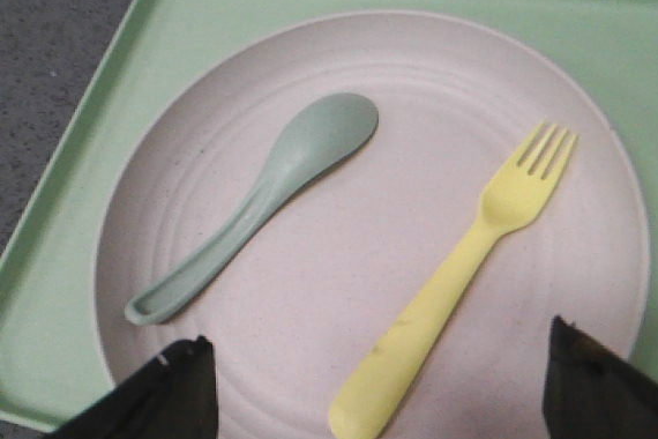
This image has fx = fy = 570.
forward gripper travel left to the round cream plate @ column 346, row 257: 5 inches.
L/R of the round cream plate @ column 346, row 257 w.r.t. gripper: Left.
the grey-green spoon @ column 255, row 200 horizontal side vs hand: Left.
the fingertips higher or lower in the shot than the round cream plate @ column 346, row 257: Lower.
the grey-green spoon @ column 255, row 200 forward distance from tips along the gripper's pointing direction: 6 inches.
